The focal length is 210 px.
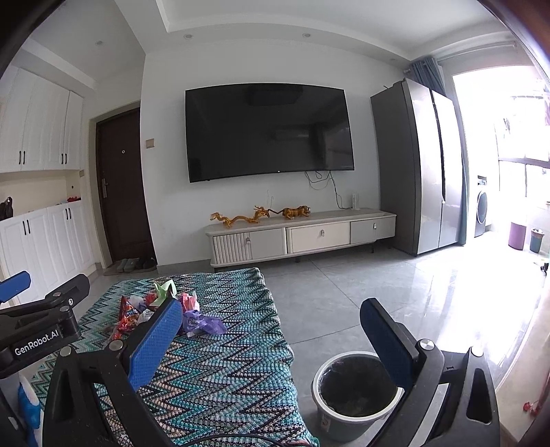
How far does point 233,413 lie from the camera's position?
21.8 cm

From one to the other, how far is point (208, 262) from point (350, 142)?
1.819 m

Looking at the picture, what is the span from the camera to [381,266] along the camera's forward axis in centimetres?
165.4

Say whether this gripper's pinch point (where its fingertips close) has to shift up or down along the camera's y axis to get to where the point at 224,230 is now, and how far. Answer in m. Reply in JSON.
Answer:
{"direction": "up", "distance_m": 0.103}

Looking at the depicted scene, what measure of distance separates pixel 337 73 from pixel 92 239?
3515 millimetres

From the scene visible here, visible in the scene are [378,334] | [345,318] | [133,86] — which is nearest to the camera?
[378,334]

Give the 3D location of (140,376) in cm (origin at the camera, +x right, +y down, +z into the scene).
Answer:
(-5.4, 5.6, 6.0)

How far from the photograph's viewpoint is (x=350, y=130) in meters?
1.892

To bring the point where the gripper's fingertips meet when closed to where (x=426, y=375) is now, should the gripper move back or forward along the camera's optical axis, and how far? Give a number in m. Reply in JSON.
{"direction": "back", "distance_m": 0.082}

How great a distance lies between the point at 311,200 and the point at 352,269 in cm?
75.7

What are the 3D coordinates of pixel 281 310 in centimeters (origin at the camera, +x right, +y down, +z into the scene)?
(6.0, 43.3, 124.5)

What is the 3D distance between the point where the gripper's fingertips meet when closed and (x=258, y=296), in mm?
413

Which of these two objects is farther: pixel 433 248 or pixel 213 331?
pixel 433 248

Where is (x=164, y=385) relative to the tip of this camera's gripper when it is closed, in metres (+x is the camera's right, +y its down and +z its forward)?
(-0.179, 0.207, 0.126)

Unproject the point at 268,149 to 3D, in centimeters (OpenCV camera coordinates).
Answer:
(-2.8, -79.4, 174.6)

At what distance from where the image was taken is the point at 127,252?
2.314m

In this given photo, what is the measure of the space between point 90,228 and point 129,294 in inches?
91.19

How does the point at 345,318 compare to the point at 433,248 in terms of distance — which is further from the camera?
the point at 433,248

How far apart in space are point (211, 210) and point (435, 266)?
210.0cm

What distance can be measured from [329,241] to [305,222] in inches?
11.64

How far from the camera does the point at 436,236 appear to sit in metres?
1.707

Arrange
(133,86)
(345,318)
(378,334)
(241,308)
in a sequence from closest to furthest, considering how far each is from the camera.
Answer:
(378,334) < (241,308) < (345,318) < (133,86)

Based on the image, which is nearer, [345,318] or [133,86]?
[345,318]

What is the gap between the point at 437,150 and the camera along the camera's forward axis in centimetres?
145.5

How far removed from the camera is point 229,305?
503mm

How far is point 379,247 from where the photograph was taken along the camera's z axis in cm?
205.7

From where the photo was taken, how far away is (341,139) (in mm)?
1835
